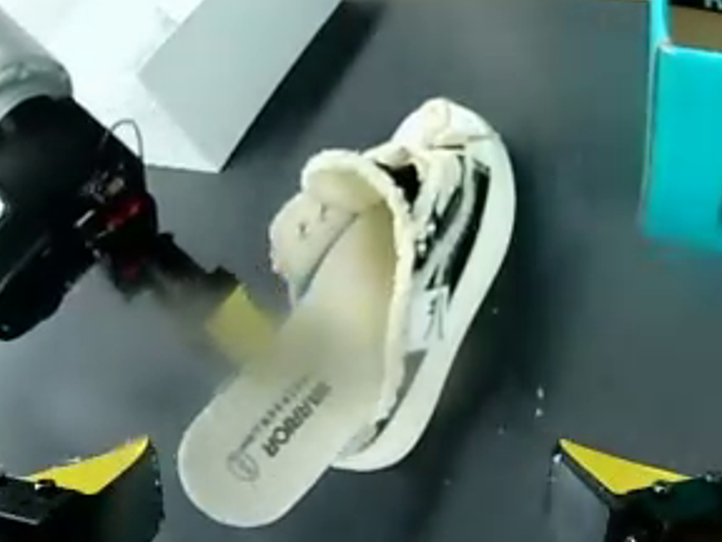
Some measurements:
- what is distance of pixel x=685, y=412 to the camera
(in centimeters) No need to be exact. Reply in plain English.
- Its depth is about 25 cm.
- Out of the shoe at x=419, y=237 and pixel x=497, y=350, which one is the farther away? Reply in plain English.
- That would be pixel x=497, y=350.
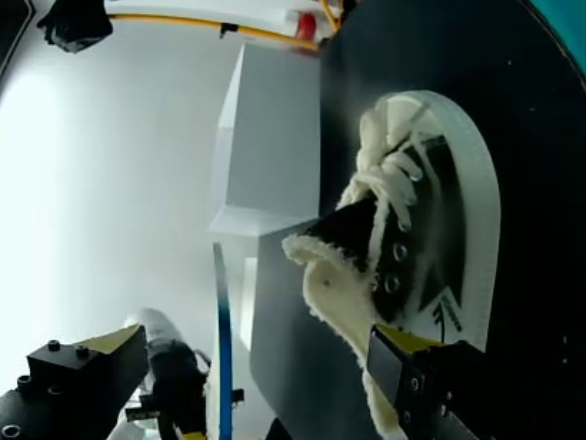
- what is distance of pixel x=73, y=145 to the camera
(in centimeters) No need to be exact. Reply in plain English.
- Its depth is about 135 cm.
- Out of the shoe at x=420, y=229 and pixel x=80, y=213, which one is the farther away? Reply in plain English.
- That would be pixel x=80, y=213.
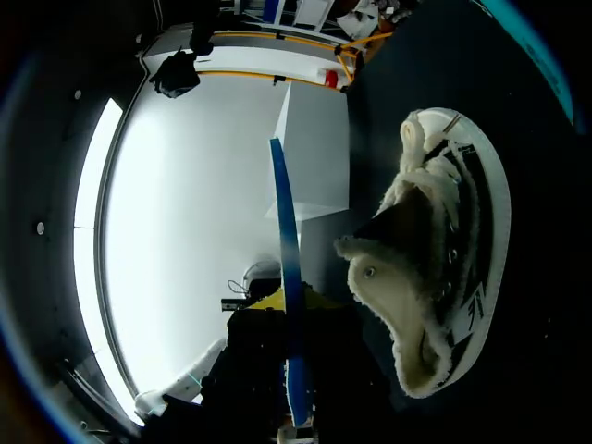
- what is distance of pixel x=160, y=141 to the camera
(in centimeters) No need to be exact. Reply in plain English.
- Its depth is about 136 cm.
- Out of pixel x=184, y=162 and pixel x=450, y=200, which one is the farther away? Reply in plain English.
- That would be pixel x=184, y=162.
